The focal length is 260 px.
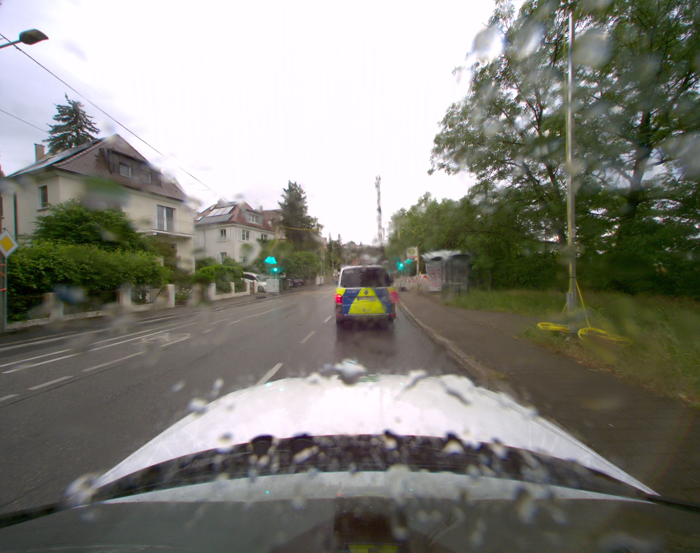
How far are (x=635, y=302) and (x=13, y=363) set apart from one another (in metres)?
16.8

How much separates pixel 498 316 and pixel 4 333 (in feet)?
46.4

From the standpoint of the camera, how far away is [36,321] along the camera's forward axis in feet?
26.9

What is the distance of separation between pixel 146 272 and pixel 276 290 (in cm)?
1072

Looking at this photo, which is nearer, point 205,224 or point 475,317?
point 475,317

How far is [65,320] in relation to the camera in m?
8.95

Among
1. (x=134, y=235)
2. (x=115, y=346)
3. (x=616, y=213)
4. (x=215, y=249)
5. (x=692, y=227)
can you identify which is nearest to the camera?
(x=115, y=346)

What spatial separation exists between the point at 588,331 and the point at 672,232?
26.7 ft

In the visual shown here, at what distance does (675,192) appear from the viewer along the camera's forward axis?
11.3 metres

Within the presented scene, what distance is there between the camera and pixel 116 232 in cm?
1376

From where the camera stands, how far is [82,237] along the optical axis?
42.5ft

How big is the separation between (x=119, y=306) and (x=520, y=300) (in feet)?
54.5

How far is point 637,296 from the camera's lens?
9.54 metres

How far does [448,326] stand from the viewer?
714cm

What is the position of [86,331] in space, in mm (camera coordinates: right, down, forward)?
(-7539, 1580, 7368)

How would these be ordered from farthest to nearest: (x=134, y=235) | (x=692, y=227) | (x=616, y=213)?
(x=134, y=235)
(x=616, y=213)
(x=692, y=227)

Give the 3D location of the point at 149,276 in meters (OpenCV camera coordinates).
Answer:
(-9.77, 0.07, 12.46)

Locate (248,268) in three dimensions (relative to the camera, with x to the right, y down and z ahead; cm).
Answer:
(-1157, -71, 2848)

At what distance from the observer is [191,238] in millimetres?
22774

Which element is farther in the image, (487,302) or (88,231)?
(88,231)

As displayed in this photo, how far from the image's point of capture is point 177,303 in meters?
14.6

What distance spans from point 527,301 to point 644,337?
7.06 m

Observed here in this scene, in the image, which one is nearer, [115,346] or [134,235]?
[115,346]
